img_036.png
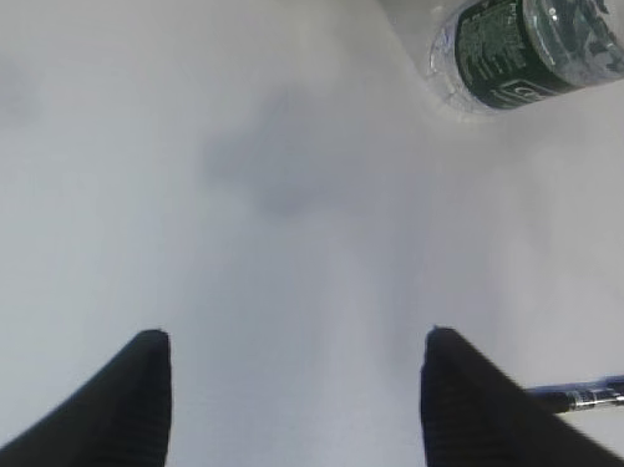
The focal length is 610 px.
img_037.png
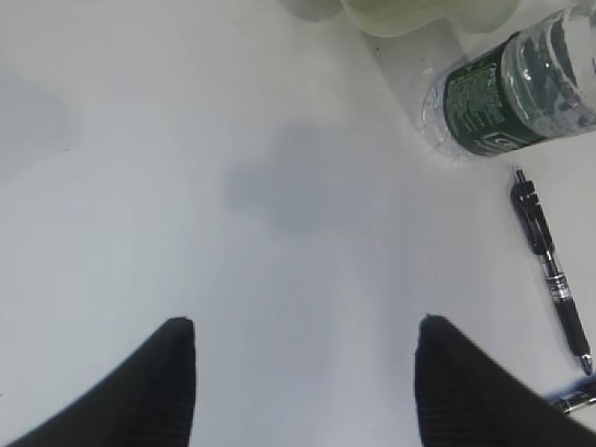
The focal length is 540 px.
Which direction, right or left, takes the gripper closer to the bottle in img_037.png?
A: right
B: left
A
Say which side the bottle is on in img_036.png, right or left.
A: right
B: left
A
